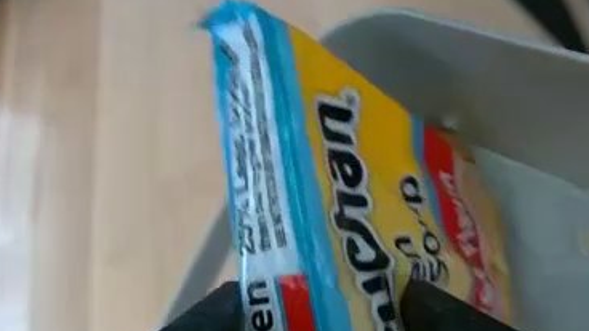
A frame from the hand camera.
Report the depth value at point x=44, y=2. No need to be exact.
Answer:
354 mm or so.
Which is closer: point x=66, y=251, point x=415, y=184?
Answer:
Pretty sure it's point x=415, y=184.
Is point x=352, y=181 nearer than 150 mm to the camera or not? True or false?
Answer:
True
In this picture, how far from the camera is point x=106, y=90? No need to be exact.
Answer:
Maybe 301 mm.
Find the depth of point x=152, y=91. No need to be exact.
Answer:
283 mm from the camera.
